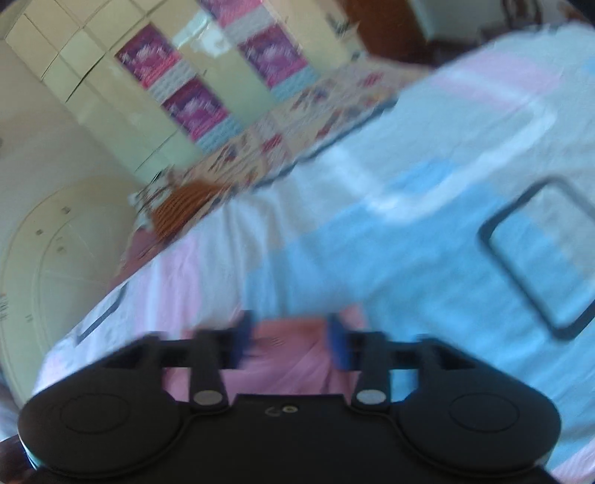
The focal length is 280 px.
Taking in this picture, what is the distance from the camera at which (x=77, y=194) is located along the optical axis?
52.99 inches

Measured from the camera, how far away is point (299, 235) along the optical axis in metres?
0.274

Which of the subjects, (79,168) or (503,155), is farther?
(79,168)

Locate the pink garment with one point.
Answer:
[290, 368]

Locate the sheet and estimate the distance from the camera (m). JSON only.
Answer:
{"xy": [372, 260], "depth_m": 0.211}

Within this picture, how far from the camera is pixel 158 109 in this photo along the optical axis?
5.914 feet

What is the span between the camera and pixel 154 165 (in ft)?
6.850

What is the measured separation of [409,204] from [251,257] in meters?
0.169

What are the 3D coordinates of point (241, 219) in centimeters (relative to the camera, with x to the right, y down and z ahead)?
(-6.4, -4.5, 34.9)

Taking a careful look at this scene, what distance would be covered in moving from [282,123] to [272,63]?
3.000 ft

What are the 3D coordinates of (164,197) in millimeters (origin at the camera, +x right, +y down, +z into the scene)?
(-700, -311, 1399)

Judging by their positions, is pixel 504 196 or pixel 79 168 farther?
pixel 79 168

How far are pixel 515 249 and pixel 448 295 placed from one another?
61 mm

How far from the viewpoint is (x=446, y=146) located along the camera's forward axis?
8.95 inches

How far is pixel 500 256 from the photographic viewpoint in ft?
0.491

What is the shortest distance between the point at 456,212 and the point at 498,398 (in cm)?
17.6

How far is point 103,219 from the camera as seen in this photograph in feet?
4.871

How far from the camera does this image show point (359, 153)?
11.67 inches

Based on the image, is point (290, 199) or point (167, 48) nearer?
point (290, 199)
